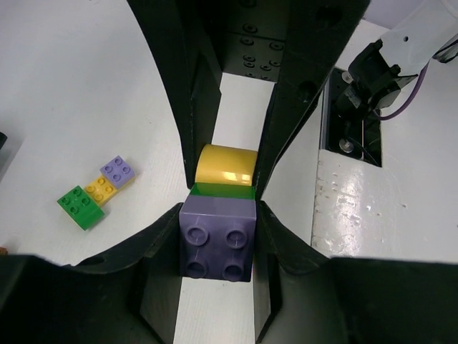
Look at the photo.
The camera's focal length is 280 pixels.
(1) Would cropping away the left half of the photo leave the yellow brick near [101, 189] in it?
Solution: no
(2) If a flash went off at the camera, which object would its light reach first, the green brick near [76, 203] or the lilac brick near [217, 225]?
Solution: the lilac brick
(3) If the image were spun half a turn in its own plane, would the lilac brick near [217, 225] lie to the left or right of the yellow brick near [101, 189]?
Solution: left
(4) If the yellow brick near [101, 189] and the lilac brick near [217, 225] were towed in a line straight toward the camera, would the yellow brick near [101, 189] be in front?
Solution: no
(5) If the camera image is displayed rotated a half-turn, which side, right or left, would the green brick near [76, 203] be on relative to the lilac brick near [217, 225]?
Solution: right
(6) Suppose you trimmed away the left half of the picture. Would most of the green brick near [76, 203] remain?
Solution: no
